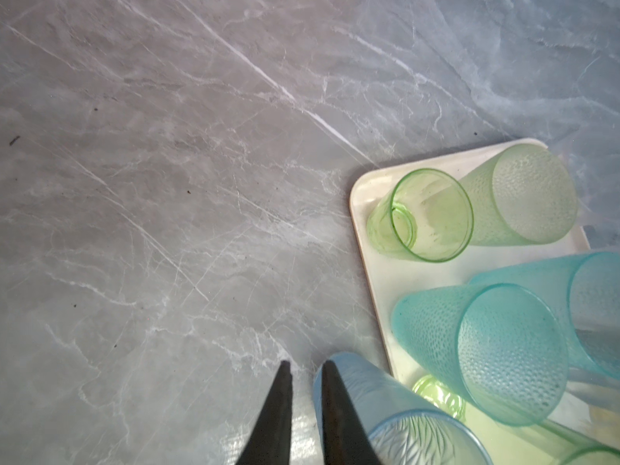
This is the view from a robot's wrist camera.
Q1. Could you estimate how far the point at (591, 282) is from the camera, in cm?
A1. It's about 18.1 cm away.

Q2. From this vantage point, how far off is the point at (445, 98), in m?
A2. The point at (445, 98) sits about 0.330 m away.

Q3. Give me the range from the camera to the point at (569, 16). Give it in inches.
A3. Roughly 15.0 in from the viewpoint.

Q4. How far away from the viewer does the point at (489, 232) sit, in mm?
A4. About 215 mm from the camera.

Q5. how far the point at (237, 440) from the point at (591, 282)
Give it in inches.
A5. It's about 12.0 in.

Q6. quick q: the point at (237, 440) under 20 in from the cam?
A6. yes

